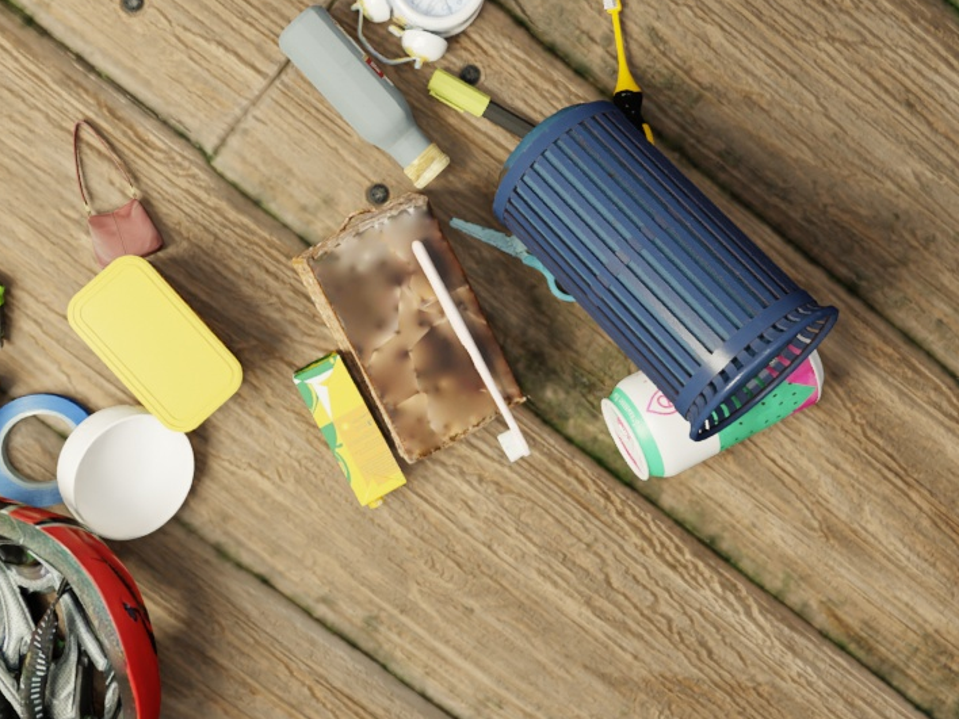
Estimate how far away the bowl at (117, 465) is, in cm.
97.5
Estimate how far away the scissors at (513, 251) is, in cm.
103.8
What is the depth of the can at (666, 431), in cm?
101.7
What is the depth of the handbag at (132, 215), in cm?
99.4
